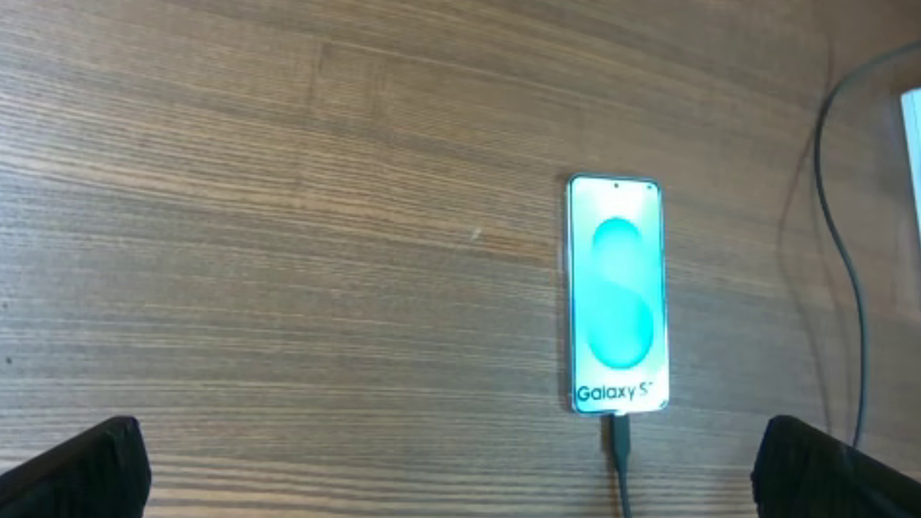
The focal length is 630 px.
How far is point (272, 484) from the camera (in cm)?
31.1
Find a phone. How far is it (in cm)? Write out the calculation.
Location: (617, 286)
Endpoints: (613, 178), (621, 412)
Size in the image = sqrt((621 - 613)^2 + (412 - 178)^2) = 234 px
True size ≈ 14.5 cm
Depth = focal length * true size / size in the image = 630 * 14.5 / 234 = 39.0 cm
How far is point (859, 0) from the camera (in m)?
0.530
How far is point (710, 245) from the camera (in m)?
0.436
